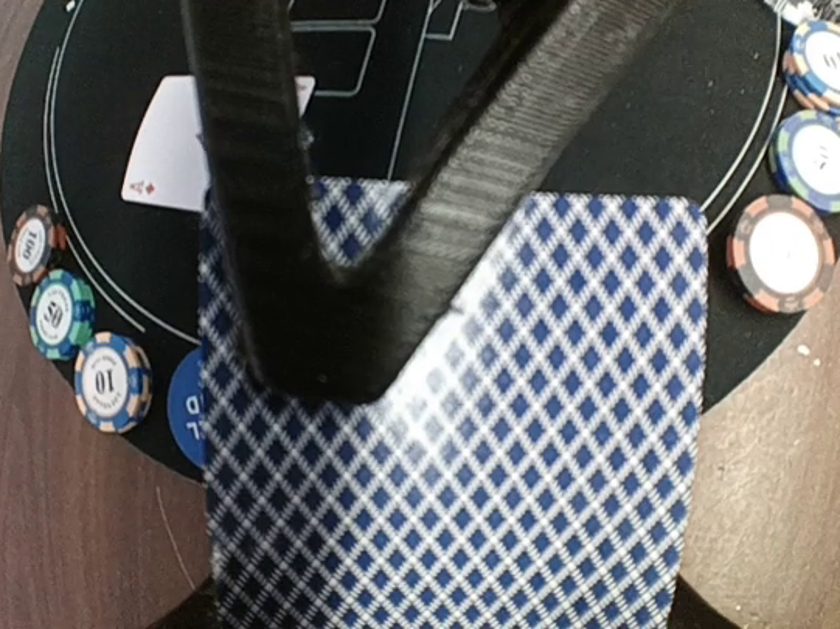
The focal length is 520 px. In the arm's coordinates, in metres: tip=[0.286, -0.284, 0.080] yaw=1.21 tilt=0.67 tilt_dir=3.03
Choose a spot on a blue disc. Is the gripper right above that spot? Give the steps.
Blue disc: at (185, 412)
Spot straight below the gripper: (444, 543)
Gap right in the picture ≈ -0.111 m
Gap up in the picture ≈ 0.018 m
Picture right, in the arm's axes = (cos(yaw), sin(yaw)) = (cos(1.21), sin(1.21)) = (0.353, 0.936)
Picture up, in the arm's axes = (-sin(yaw), cos(yaw)) = (-0.936, 0.353)
Move = gap right × picture right + gap up × picture up = -0.111 × (0.353, 0.936) + 0.018 × (-0.936, 0.353) = (-0.056, -0.098) m
Target = tip + move = (0.286, -0.284) + (-0.056, -0.098) = (0.230, -0.382) m
Length of the move = √((-0.056)² + (-0.098)²) = 0.113 m
Lined up (within 0.02 m)? 0.113 ≥ 0.02, so no
